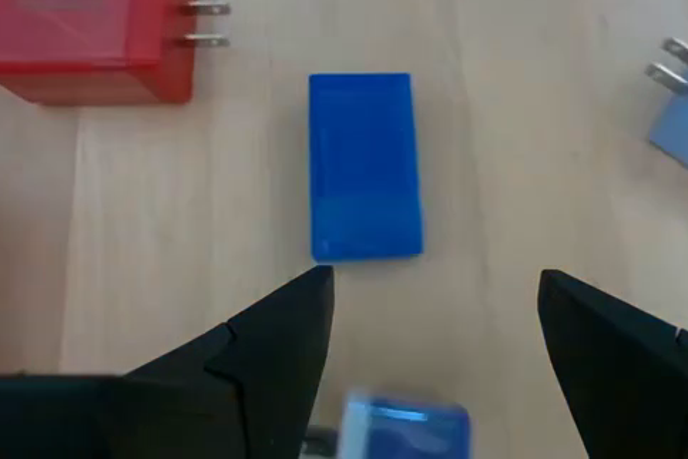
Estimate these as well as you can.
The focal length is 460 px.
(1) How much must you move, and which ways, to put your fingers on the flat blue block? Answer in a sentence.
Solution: In the tool frame, the flat blue block is offset from the fingertips by 19 mm left, 18 mm up and 45 mm forward.
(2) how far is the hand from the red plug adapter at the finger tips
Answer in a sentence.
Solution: The red plug adapter lies roughly 132 mm from the fingertips.
